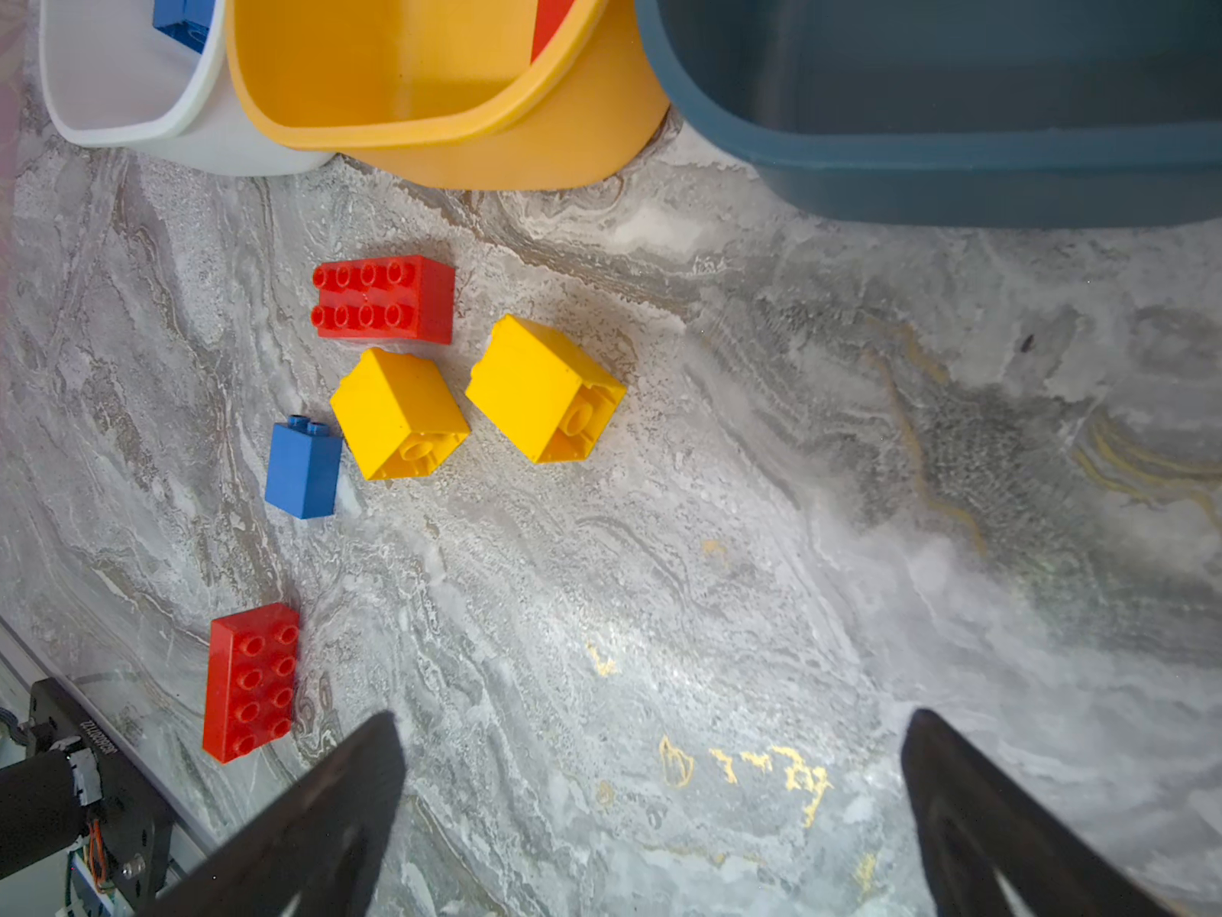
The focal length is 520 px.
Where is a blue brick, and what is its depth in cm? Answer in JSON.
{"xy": [305, 447], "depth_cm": 24.7}
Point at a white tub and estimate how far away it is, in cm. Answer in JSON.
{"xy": [132, 90], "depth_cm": 27.2}
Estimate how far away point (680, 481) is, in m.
0.182
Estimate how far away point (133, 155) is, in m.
0.345
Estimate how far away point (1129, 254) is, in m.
0.129
